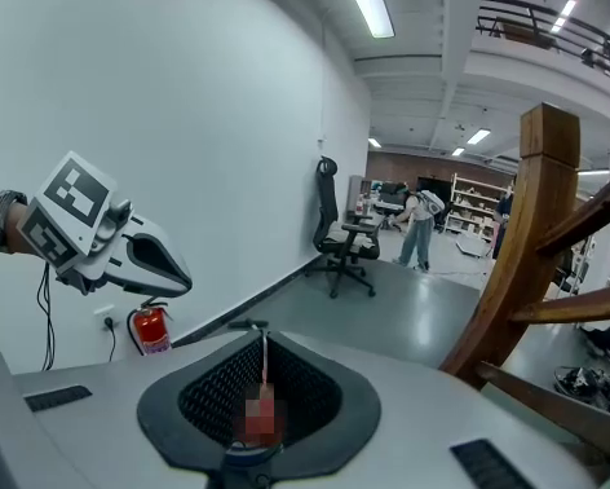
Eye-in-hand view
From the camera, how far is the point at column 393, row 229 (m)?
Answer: 5.39
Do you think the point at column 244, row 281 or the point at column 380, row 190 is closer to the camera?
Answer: point at column 244, row 281
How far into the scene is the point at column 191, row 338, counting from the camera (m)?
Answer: 0.94
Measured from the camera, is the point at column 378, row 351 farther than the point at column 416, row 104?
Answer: no
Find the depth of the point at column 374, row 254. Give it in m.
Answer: 1.57
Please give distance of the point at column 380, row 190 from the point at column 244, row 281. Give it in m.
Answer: 4.81
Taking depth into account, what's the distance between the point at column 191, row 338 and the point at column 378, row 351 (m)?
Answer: 1.14
